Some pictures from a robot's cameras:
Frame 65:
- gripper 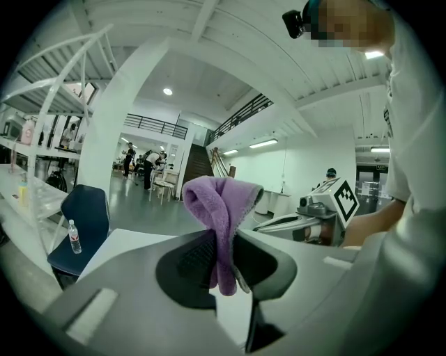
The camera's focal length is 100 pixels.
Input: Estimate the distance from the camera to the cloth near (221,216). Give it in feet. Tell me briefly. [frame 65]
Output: The depth at the cloth near (221,216) is 0.3 ft.
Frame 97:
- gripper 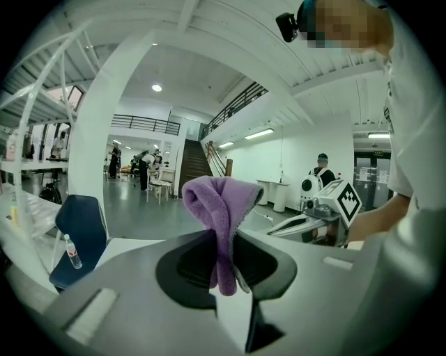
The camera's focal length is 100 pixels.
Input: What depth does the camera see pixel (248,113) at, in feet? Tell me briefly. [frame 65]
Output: The depth of pixel (248,113) is 10.9 ft.
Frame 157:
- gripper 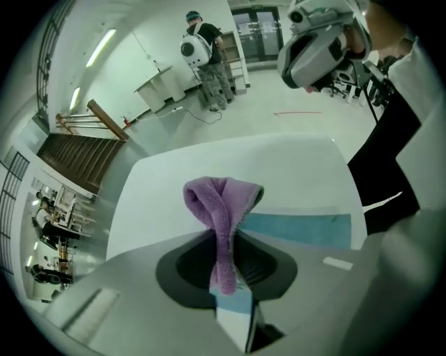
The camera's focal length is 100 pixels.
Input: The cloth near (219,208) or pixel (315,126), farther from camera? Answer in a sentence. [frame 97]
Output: In terms of distance to the camera, between the cloth near (219,208) and pixel (315,126) the larger belongs to pixel (315,126).
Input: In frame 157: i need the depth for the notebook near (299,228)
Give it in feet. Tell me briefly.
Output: The depth of the notebook near (299,228) is 0.4 ft.
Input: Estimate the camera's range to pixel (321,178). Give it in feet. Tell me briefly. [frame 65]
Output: The camera sees pixel (321,178) at a depth of 6.8 ft.
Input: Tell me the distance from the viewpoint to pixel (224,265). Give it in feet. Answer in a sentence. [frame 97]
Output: Seen from the camera, pixel (224,265) lies at a depth of 0.3 ft.
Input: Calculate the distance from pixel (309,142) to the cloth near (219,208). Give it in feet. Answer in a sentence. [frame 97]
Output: The distance separating pixel (309,142) and the cloth near (219,208) is roughly 10.8 ft.
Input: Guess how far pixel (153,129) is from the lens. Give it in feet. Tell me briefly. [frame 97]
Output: The photo places pixel (153,129) at a depth of 14.8 ft.
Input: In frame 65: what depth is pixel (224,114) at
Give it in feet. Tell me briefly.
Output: The distance between the lens and pixel (224,114) is 18.5 ft.
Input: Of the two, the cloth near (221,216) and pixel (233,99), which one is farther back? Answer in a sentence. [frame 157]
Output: Between the cloth near (221,216) and pixel (233,99), the one lying at greater depth is pixel (233,99).
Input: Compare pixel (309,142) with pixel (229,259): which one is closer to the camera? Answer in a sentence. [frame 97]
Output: Of pixel (309,142) and pixel (229,259), the lower depth value goes to pixel (229,259).
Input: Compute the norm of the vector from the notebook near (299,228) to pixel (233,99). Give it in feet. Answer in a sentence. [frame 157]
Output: A string stretched from the notebook near (299,228) to pixel (233,99) would measure 7.8 ft.
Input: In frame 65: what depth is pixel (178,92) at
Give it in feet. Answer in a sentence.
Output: The estimated depth of pixel (178,92) from the camera is 13.6 ft.
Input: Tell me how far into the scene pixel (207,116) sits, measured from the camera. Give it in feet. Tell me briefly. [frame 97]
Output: The depth of pixel (207,116) is 18.4 ft.
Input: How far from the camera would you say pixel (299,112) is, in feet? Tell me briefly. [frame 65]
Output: Pixel (299,112) is at a depth of 5.4 ft.
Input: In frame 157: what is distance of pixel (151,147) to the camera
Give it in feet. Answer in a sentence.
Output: Seen from the camera, pixel (151,147) lies at a depth of 4.1 ft.
